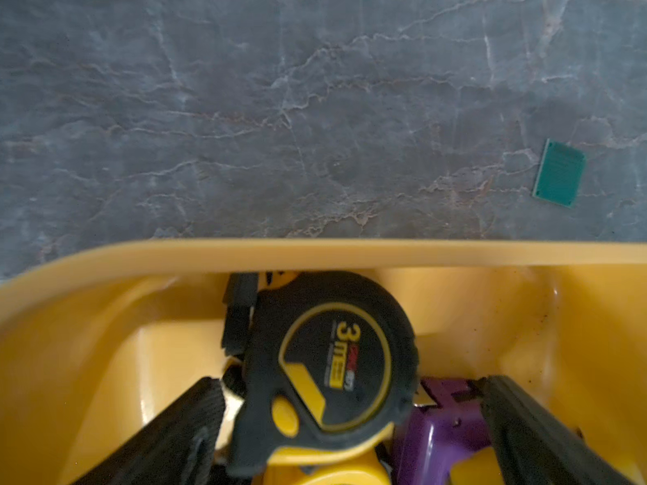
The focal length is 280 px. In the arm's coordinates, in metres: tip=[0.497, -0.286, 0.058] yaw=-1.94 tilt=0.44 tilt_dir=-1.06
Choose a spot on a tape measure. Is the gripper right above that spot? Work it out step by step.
Tape measure: pixel (330, 407)
Spot straight below the gripper: (348, 396)
Offset right in the image ~ -0.006 m
Offset up in the image ~ -0.003 m
Image right, in the arm's axes = (cos(yaw), sin(yaw)) = (cos(-1.94), sin(-1.94)) = (-0.361, -0.933)
Image up, in the arm's axes = (-sin(yaw), cos(yaw)) = (0.933, -0.361)
Move = offset right * image right + offset up * image up = -0.006 * (-0.361, -0.933) + (-0.003) * (0.933, -0.361) = (-0.001, 0.007) m
Target = tip + move = (0.497, -0.286) + (-0.001, 0.007) = (0.496, -0.279) m
Distance to move = sqrt((-0.001)**2 + 0.007**2) = 0.007 m
Lined up (within 0.02 m)? 0.007 < 0.02, so yes
